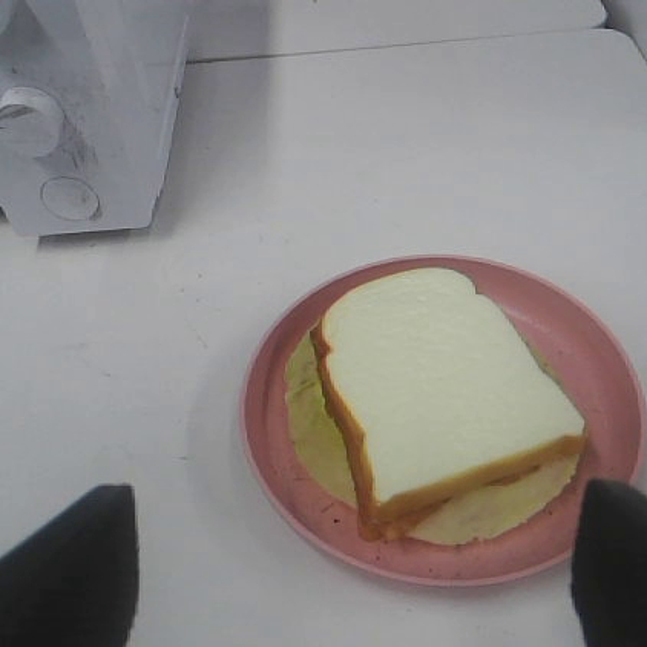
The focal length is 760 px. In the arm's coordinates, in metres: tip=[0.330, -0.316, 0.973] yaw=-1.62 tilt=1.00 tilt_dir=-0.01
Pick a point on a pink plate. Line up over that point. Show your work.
Pink plate: at (601, 361)
Where the gripper would land: below the image
Gap right in the image ≈ 0.130 m
Gap up in the image ≈ 0.195 m
Image right, in the arm's axes = (cos(yaw), sin(yaw)) = (cos(-1.62), sin(-1.62)) = (-0.049, -0.999)
Image up, in the arm's axes = (-sin(yaw), cos(yaw)) = (0.999, -0.049)
Move = gap right * image right + gap up * image up = 0.130 * (-0.049, -0.999) + 0.195 * (0.999, -0.049) = (0.188, -0.139) m
Goal = tip + move = (0.330, -0.316) + (0.188, -0.139) = (0.518, -0.455) m
Length of the move = sqrt(0.188^2 + (-0.139)^2) = 0.234 m
Already lined up (within 0.02 m)? 0.234 >= 0.02, so no
